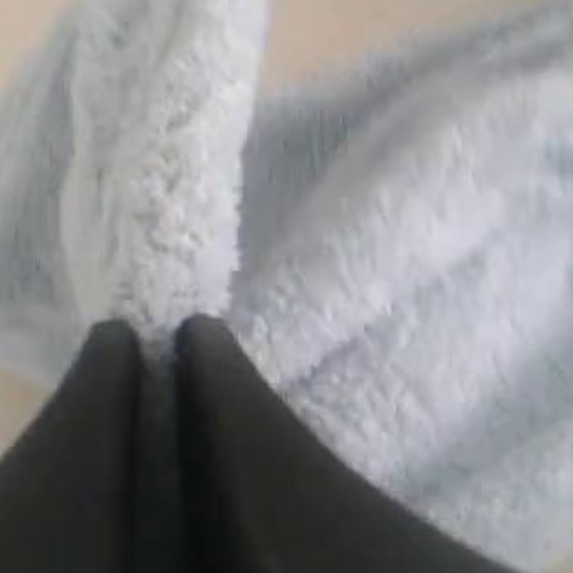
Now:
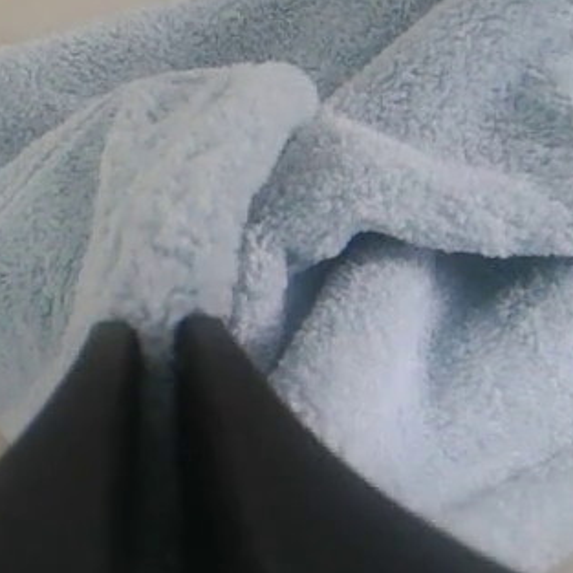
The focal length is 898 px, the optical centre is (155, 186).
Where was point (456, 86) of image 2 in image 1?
hidden
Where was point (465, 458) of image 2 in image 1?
out of view
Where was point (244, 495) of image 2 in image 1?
on the gripper
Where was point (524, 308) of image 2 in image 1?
out of view
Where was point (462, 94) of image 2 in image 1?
hidden
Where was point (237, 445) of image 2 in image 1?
on the gripper
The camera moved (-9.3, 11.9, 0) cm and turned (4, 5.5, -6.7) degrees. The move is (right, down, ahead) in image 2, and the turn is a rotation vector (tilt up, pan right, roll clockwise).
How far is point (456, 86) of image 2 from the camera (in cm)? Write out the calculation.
Same point in image 1: hidden, so can't triangulate
Depth by eye ≈ 21.6 cm
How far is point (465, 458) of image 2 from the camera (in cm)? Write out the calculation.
Same point in image 1: out of view, so can't triangulate
Depth by eye ≈ 19.3 cm
